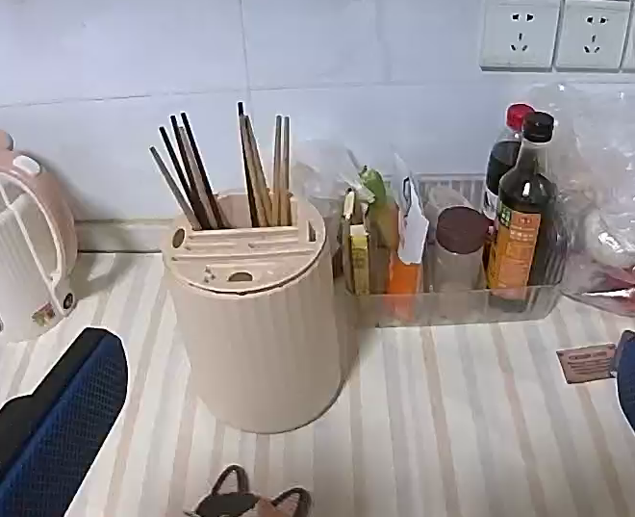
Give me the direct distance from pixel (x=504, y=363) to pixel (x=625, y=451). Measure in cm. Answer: 16.4
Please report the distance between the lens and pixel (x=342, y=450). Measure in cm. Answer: 54.6
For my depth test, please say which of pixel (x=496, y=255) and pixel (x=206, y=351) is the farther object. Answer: pixel (x=496, y=255)
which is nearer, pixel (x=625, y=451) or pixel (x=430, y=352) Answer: pixel (x=625, y=451)
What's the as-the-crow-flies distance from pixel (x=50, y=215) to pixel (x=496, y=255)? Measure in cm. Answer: 47.1
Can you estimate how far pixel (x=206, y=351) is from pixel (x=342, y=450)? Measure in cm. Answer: 16.3
